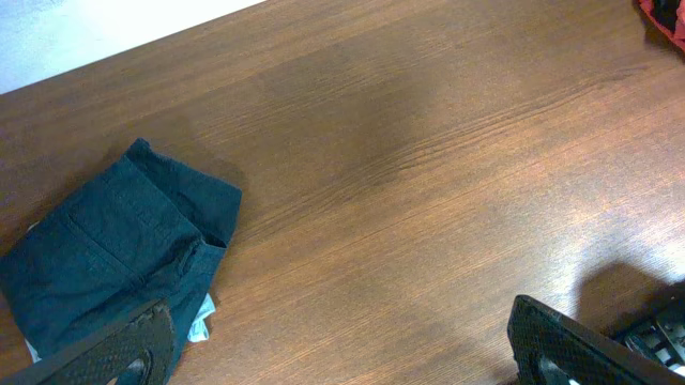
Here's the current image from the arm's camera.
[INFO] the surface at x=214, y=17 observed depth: 634 mm
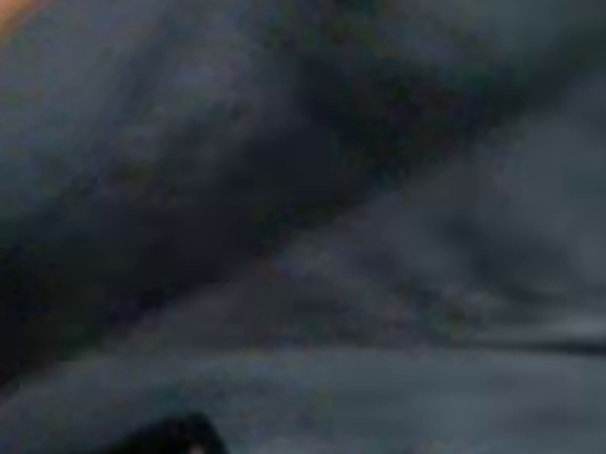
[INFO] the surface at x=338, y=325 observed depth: 166 mm
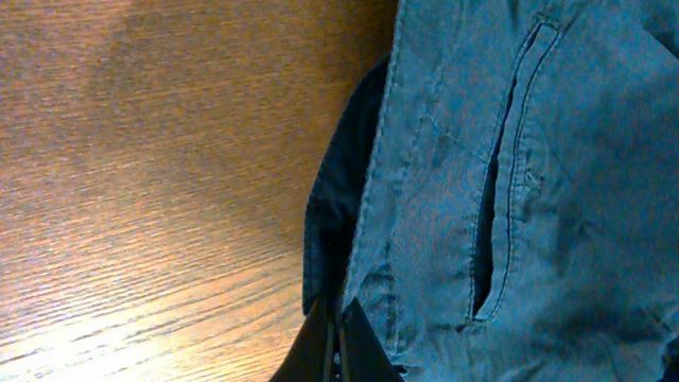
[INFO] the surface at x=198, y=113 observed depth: 141 mm
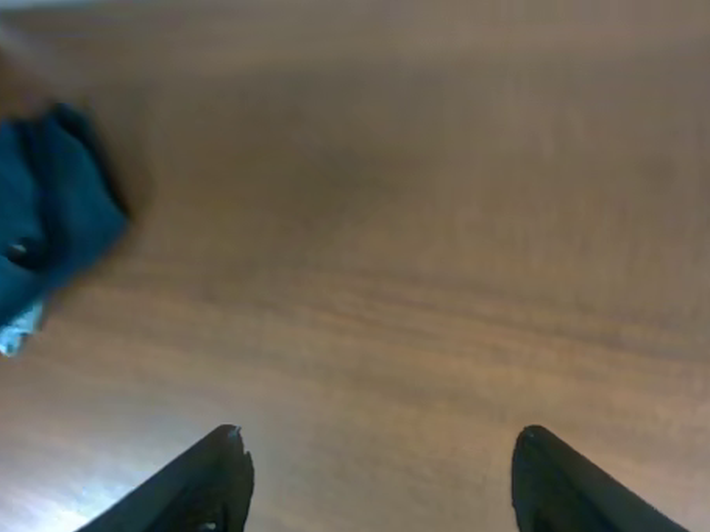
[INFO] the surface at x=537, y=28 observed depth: 463 mm
